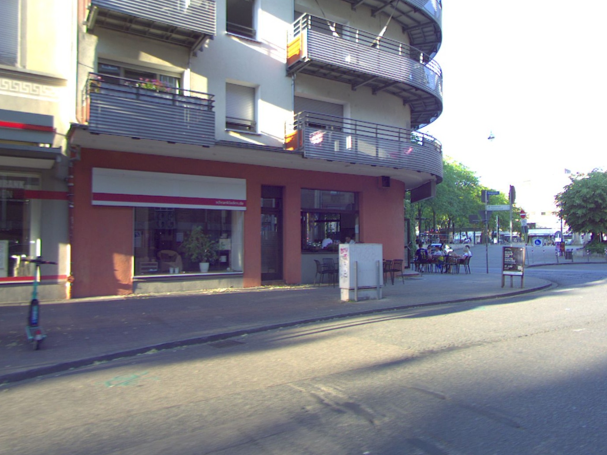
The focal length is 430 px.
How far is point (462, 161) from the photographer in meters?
71.3

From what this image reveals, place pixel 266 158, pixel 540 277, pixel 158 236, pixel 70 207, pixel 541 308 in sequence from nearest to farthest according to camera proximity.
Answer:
pixel 541 308 < pixel 70 207 < pixel 266 158 < pixel 158 236 < pixel 540 277

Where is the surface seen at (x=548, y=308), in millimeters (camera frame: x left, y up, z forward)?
(-5138, -1651, 9636)

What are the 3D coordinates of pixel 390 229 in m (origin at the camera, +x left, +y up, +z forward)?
(-3.27, -0.06, 16.86)

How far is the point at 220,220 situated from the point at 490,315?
844 cm

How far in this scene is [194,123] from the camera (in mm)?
10885

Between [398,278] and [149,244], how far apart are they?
898 cm

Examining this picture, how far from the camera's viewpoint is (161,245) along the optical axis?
51.3 ft

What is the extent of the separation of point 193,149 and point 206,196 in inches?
55.1

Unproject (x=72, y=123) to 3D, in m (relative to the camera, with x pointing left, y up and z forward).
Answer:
(5.18, 2.25, 9.31)

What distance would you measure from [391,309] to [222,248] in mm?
6370

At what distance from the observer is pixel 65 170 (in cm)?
1042

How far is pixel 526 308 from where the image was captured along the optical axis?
986 cm

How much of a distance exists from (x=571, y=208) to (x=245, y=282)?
119 feet

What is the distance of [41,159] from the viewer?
370 inches

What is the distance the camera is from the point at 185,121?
1078 cm

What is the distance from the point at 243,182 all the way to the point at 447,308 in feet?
22.0

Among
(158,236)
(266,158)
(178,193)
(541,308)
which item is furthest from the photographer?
(158,236)

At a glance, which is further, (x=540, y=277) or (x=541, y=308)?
(x=540, y=277)

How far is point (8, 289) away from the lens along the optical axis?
973 cm

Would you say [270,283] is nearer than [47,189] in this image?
No

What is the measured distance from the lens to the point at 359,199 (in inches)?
632
